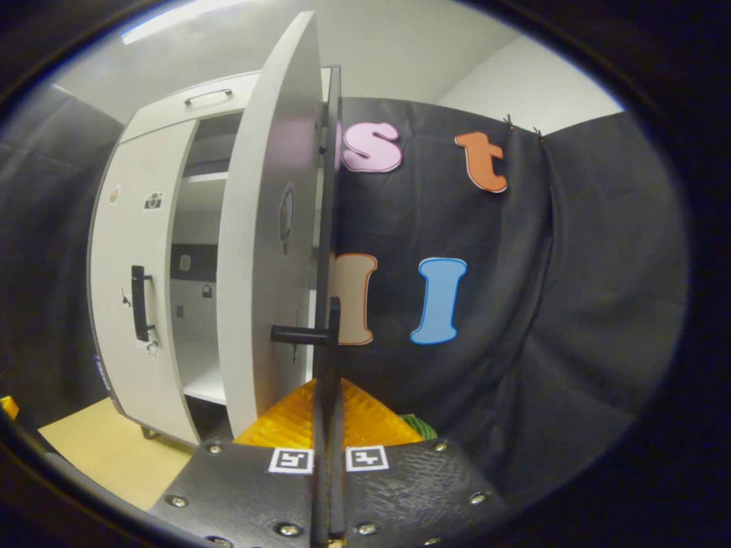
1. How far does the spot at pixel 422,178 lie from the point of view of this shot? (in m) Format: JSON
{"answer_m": 0.709}
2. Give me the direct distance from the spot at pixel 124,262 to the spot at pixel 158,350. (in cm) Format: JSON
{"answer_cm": 20.5}
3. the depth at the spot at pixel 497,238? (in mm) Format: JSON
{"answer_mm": 728}
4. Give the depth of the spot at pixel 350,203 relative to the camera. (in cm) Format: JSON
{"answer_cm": 71.4}
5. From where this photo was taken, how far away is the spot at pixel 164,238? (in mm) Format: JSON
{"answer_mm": 302}
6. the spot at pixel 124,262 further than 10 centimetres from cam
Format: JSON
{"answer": true}
